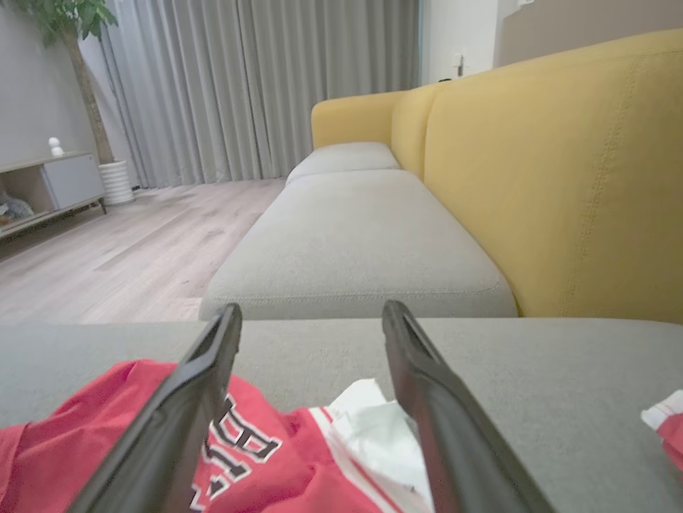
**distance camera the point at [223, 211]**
~2.57 m.

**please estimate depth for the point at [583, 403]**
~0.30 m.

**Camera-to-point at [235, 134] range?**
~3.59 m.

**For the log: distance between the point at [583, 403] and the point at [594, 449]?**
~0.05 m.

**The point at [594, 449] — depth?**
~0.25 m.

